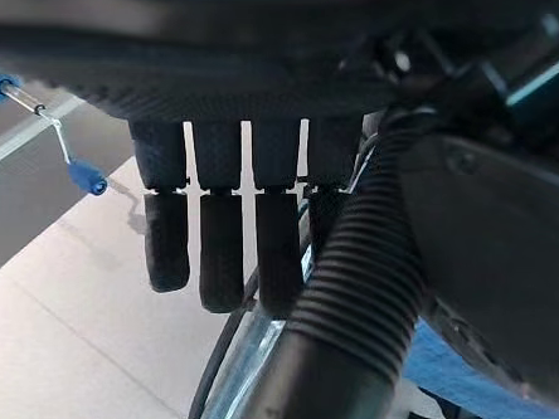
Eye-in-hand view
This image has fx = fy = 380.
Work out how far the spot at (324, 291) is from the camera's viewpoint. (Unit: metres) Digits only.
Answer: 0.082
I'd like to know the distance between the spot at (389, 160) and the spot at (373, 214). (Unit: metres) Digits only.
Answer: 0.014
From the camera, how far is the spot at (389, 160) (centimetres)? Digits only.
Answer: 9.5
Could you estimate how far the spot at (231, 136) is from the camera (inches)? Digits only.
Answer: 4.7
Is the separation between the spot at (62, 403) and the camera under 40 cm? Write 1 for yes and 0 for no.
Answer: 0
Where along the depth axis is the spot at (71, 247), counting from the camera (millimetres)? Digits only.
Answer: 825
